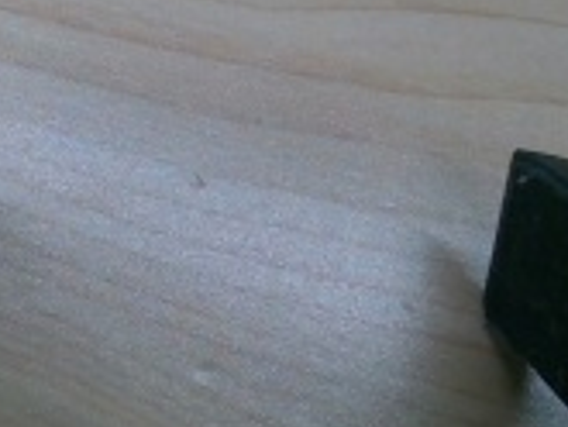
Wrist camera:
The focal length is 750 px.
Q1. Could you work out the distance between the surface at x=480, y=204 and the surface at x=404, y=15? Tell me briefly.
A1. About 3 cm.

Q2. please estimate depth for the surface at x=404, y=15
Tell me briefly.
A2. Estimated at 13 cm.

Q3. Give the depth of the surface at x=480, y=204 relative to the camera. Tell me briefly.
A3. Around 12 cm.

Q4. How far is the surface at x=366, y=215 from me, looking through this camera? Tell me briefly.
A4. Roughly 11 cm.

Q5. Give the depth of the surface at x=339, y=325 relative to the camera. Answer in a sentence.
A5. Its depth is about 10 cm.

